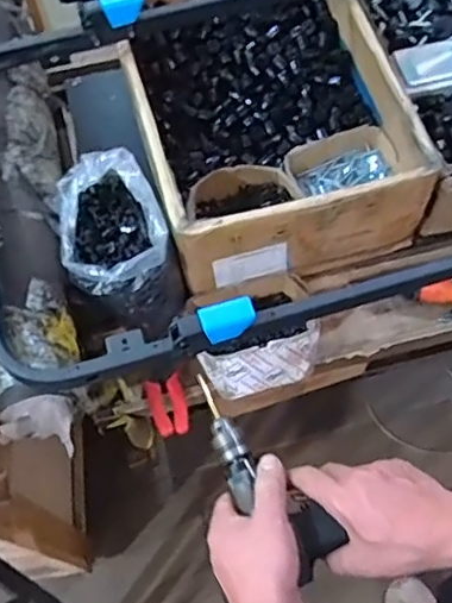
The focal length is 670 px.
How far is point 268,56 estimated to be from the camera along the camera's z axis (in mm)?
1079

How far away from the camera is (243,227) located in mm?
828

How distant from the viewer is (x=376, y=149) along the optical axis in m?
1.00

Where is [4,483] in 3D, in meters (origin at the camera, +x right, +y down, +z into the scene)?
(-0.283, 0.232, 0.864)

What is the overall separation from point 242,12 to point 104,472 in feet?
3.17

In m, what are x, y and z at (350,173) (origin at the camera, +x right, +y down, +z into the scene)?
(0.188, -0.194, 1.009)

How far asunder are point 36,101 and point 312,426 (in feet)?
3.40

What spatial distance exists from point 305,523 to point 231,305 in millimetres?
221

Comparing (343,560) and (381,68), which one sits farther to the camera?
(381,68)

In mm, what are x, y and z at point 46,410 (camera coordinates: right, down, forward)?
(-193, 119, 732)

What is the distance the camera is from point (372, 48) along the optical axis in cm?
94.3

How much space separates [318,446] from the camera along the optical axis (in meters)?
1.65

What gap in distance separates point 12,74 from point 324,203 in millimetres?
455

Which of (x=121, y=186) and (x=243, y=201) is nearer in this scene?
(x=121, y=186)

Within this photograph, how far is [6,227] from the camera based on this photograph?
81.7 centimetres

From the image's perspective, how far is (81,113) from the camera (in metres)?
1.20

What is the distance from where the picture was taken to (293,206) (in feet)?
2.68

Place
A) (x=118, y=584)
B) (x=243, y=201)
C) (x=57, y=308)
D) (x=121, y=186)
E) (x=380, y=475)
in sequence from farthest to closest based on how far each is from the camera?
(x=118, y=584)
(x=243, y=201)
(x=121, y=186)
(x=57, y=308)
(x=380, y=475)

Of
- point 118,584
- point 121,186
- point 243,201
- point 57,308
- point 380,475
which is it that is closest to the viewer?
point 380,475

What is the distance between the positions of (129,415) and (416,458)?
0.91 m

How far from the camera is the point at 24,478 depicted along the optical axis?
1305mm

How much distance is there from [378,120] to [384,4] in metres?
0.27

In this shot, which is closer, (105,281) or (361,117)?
(105,281)
